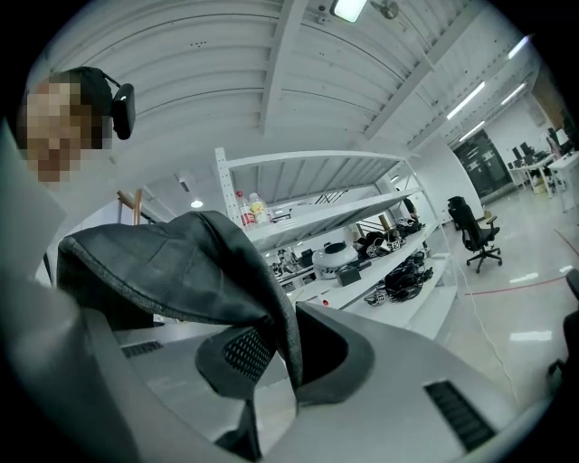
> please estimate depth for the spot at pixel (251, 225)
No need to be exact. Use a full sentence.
The spot at pixel (251, 225) appears at a camera distance of 592mm.
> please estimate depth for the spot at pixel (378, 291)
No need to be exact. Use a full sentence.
The spot at pixel (378, 291) appears at a camera distance of 958mm.
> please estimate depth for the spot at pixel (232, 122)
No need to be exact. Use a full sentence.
The spot at pixel (232, 122) appears at a camera distance of 1040mm.
